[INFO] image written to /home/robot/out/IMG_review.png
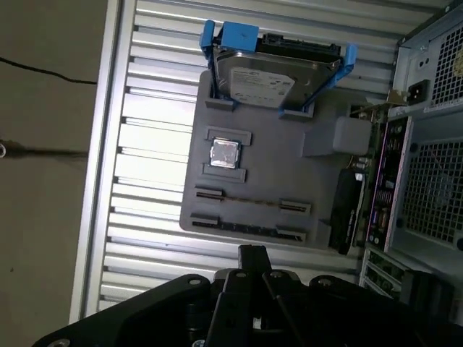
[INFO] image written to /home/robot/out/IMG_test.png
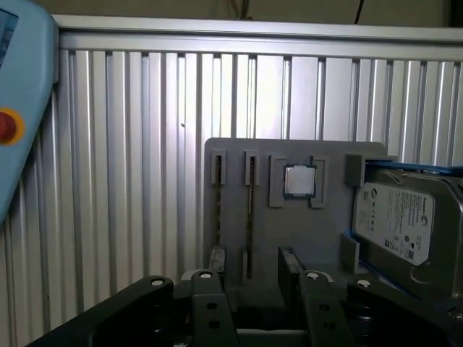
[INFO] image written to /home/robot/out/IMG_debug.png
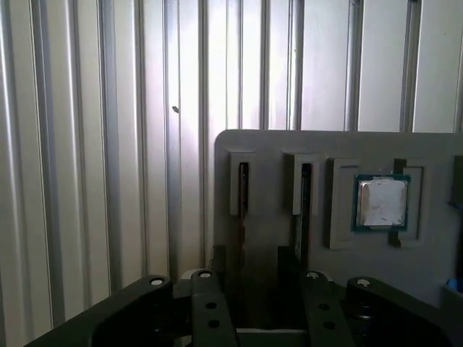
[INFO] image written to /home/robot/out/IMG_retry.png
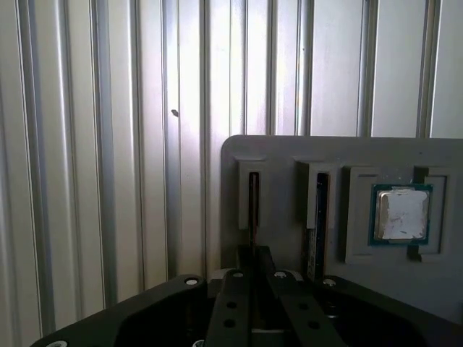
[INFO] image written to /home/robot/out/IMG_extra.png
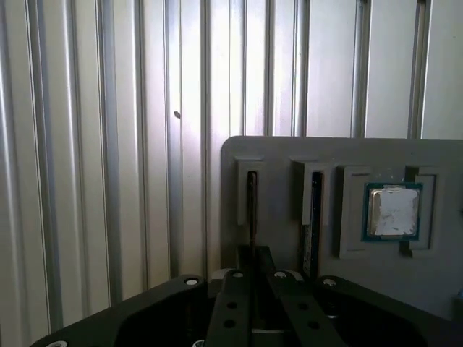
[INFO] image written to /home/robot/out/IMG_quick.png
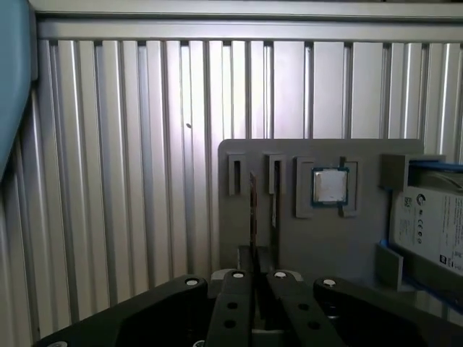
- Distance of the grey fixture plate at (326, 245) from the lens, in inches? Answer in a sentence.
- The depth of the grey fixture plate at (326, 245) is 11.3 inches.
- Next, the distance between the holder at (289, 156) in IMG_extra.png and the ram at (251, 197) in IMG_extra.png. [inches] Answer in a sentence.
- Going straight from the holder at (289, 156) in IMG_extra.png to the ram at (251, 197) in IMG_extra.png covers 1.4 inches.
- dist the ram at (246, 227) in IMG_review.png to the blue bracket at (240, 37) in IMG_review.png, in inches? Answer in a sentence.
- The ram at (246, 227) in IMG_review.png and the blue bracket at (240, 37) in IMG_review.png are 9.1 inches apart.
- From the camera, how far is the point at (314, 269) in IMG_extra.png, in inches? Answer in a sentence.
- From the look of it, the point at (314, 269) in IMG_extra.png is 6.7 inches from the camera.
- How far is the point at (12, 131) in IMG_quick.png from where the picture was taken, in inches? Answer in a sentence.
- From the lens, the point at (12, 131) in IMG_quick.png is about 9.4 inches away.
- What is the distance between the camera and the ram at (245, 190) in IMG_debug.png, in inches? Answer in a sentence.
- The ram at (245, 190) in IMG_debug.png sits 6.5 inches from the camera.
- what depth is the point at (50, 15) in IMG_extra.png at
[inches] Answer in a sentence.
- Seen from the camera, the point at (50, 15) in IMG_extra.png lies at a depth of 6.6 inches.
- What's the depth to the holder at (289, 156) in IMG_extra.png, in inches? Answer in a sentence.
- Along the camera's viewing axis, the holder at (289, 156) in IMG_extra.png is 6.9 inches out.
